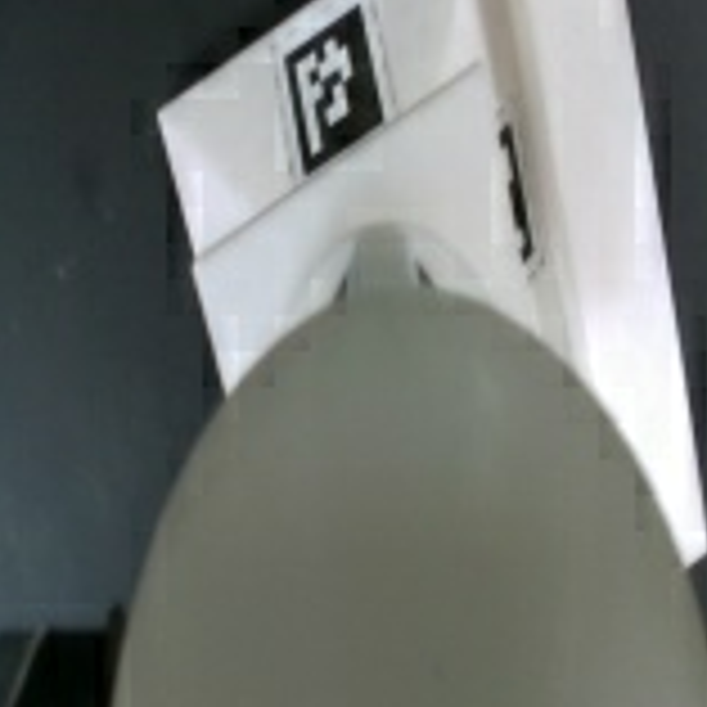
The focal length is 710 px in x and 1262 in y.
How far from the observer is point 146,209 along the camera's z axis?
18.7cm

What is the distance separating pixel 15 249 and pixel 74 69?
32mm

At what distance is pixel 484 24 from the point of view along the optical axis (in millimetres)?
167

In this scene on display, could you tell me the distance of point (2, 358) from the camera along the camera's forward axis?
19.2 cm

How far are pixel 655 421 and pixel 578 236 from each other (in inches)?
1.29

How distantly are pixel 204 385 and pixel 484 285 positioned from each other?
9.4cm

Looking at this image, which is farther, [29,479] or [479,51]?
[29,479]

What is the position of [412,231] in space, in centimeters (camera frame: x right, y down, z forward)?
(1.0, -1.2, 12.6)

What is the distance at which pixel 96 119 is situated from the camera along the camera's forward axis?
182mm

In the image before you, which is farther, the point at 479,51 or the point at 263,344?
the point at 479,51

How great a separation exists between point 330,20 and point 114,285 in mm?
71

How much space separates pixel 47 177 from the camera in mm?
184

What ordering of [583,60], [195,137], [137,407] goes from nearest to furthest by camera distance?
[583,60]
[195,137]
[137,407]

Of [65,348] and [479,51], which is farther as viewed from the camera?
[65,348]

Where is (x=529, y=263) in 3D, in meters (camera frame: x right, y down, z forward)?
(0.044, -0.013, 0.180)

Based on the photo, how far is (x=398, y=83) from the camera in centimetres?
16.4

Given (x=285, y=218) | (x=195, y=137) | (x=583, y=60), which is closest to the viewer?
(x=285, y=218)

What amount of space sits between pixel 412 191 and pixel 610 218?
0.059m

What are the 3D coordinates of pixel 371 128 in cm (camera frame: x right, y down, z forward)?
(0.4, -2.9, 16.2)

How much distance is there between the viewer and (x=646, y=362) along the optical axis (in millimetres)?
167

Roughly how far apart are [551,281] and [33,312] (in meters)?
0.136

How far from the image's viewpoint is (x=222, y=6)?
179mm

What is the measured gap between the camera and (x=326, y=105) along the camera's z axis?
166 mm
